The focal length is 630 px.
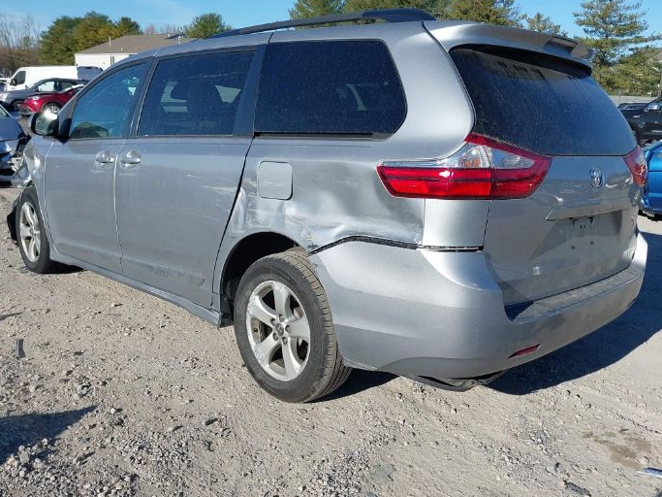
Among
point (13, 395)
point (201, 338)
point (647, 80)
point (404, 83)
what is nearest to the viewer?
point (404, 83)

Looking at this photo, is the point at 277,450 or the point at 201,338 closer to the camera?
the point at 277,450

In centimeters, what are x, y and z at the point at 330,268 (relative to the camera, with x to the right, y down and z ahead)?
(0, 9, 287)

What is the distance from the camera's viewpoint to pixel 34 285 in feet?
17.6

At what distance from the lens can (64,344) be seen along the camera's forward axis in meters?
4.15

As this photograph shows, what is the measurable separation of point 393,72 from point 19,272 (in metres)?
4.32

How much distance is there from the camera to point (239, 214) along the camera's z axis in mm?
3335

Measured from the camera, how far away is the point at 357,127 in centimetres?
291

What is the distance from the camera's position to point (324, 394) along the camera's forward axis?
3198mm

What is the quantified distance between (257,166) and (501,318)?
145 centimetres

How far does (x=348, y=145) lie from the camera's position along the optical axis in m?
2.88

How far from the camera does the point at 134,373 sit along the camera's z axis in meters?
3.73

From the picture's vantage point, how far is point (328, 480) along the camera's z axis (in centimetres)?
274

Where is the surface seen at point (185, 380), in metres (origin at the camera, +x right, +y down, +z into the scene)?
(-0.82, 0.74, 3.65)

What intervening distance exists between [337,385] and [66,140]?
3131 mm

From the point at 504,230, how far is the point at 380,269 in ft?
1.79

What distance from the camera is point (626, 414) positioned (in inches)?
129

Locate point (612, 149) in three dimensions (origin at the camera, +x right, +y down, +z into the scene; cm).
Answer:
(147, -51, 324)

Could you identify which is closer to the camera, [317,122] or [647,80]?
[317,122]

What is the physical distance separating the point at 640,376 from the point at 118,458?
2926 mm

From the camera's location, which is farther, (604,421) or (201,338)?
(201,338)

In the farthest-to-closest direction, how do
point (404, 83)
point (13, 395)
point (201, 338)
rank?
point (201, 338)
point (13, 395)
point (404, 83)

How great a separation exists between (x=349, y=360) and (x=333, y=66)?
4.73ft
